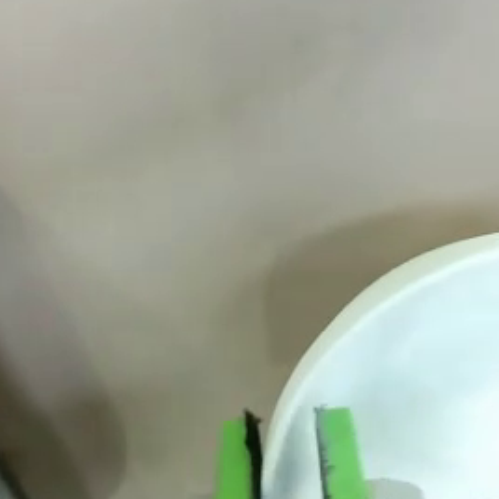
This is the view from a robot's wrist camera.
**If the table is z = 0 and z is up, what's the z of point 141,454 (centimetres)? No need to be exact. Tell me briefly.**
Measured up from the table, point 141,454 is at 0 cm.

